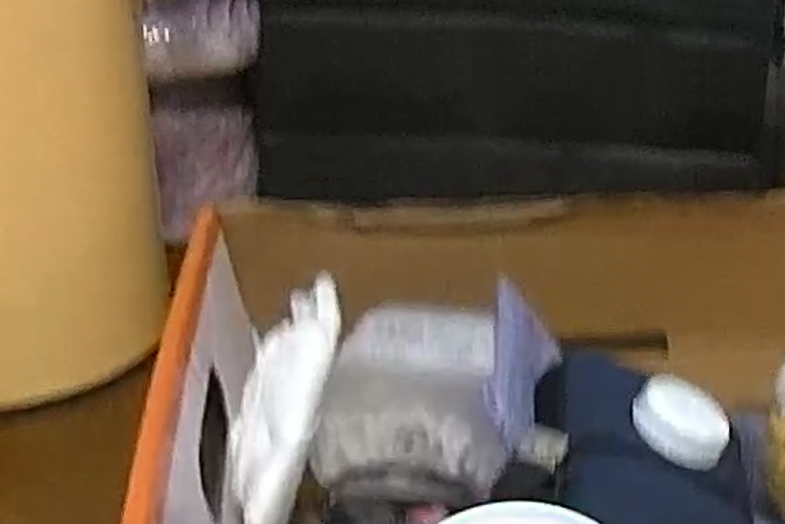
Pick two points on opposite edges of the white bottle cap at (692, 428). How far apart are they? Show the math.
Real size ≈ 3.1 cm
Endpoints: (637, 396), (724, 448)
Size in pixels = sqrt((724 - 637)^2 + (448 - 396)^2) = 101 px
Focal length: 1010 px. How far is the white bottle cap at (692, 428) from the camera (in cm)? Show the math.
Distance = focal length * real size / size in pixels = 1010 * 3.1 / 101 = 31.0 cm
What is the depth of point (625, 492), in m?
0.274
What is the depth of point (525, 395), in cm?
31.4
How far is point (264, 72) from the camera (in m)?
0.488
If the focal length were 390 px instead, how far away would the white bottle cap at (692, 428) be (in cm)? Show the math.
Distance = focal length * real size / size in pixels = 390 * 3.1 / 101 = 12.0 cm
